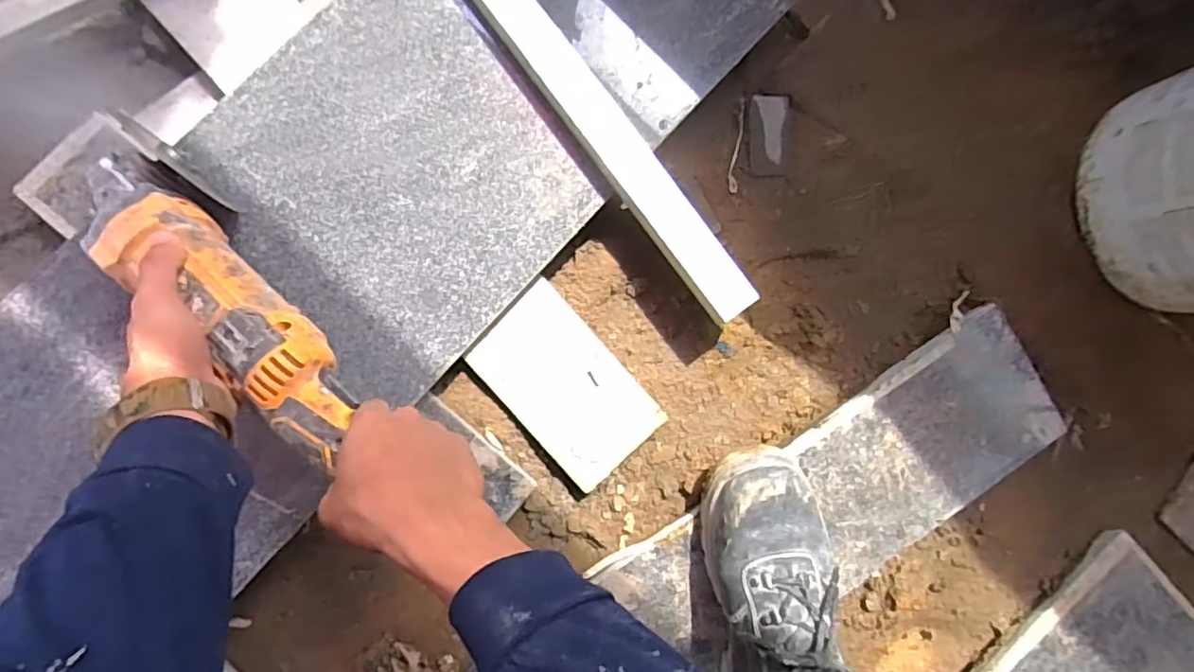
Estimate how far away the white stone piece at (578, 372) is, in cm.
54.3
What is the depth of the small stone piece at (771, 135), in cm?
58.7
